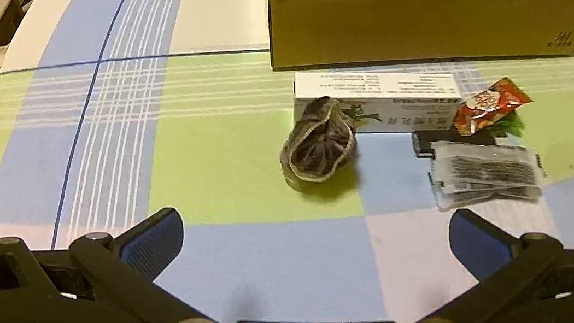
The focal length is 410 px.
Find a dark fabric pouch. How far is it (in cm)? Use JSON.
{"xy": [317, 144], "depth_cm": 25.8}
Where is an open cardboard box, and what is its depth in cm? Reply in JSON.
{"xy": [429, 1], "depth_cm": 31.8}
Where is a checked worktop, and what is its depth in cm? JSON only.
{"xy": [229, 105], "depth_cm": 32.9}
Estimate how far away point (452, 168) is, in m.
0.28
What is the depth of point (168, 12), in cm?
40.5
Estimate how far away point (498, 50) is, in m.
0.38
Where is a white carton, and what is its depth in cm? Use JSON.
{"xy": [377, 94], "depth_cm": 29.4}
